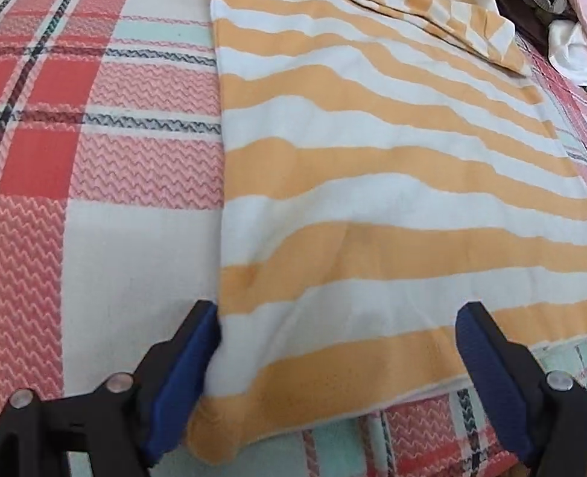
Prompt: Please report the distance between the lens and the spot at pixel (203,98).
A: 167 mm B: 99 mm
Response: A: 167 mm

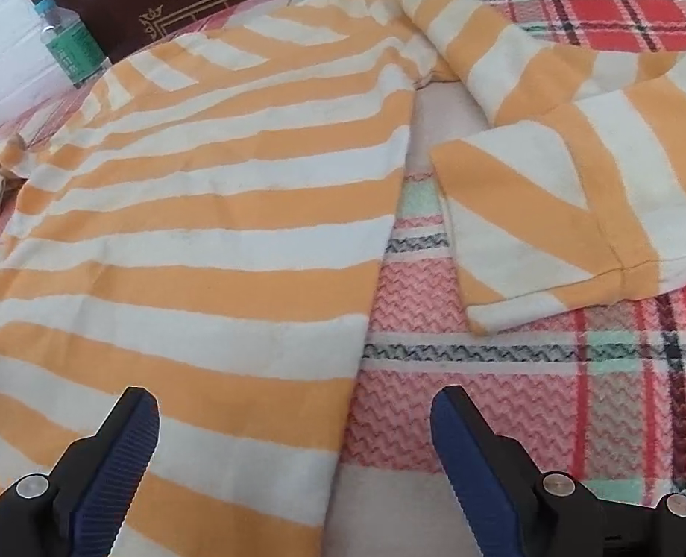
Prompt: Please report the distance between the lens and the orange-and-white striped sweater at pixel (180,233).
A: 437 mm B: 239 mm
Response: B: 239 mm

